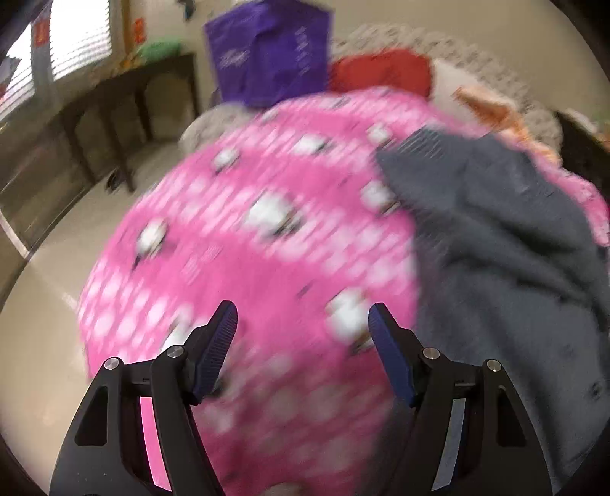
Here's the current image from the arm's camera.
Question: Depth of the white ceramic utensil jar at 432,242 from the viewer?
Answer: No white ceramic utensil jar in this image

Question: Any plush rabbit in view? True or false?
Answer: False

